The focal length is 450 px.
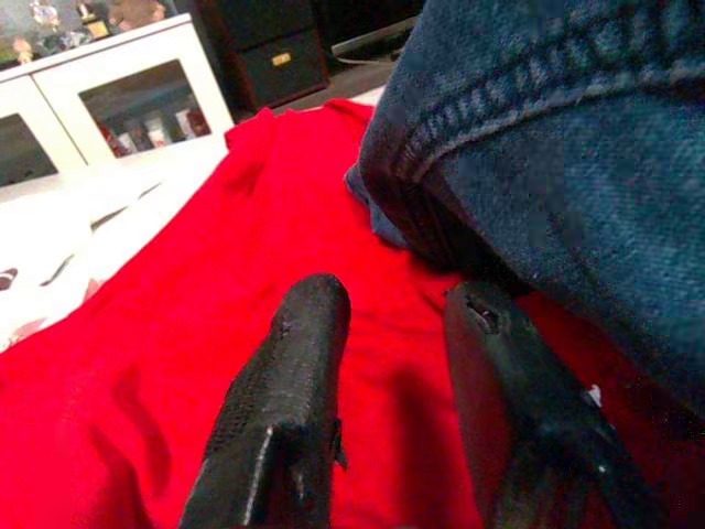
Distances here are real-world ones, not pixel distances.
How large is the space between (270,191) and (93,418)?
0.22 meters

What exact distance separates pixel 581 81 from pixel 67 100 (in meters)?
1.20

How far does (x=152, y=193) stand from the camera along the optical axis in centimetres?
58.3

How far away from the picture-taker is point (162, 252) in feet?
1.18

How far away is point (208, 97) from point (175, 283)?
91.9cm

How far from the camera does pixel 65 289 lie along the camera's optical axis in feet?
1.11

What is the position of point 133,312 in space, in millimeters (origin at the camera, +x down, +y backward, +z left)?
(32, -304, 152)

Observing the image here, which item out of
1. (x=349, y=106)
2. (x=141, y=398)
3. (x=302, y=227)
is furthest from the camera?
(x=349, y=106)

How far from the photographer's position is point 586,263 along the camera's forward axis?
80mm

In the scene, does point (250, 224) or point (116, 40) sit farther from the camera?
point (116, 40)

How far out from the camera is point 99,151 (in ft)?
3.45

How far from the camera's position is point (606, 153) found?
0.236 ft

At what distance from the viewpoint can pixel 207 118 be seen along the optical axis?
1.12 m

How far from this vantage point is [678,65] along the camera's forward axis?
0.06 metres

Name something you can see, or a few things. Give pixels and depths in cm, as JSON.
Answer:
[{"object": "white cabinet", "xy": [99, 110], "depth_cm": 104.6}]

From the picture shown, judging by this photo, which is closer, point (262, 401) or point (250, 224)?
point (262, 401)

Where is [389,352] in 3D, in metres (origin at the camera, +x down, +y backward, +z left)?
(0.039, -0.200, -0.014)

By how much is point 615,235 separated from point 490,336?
2.6 cm
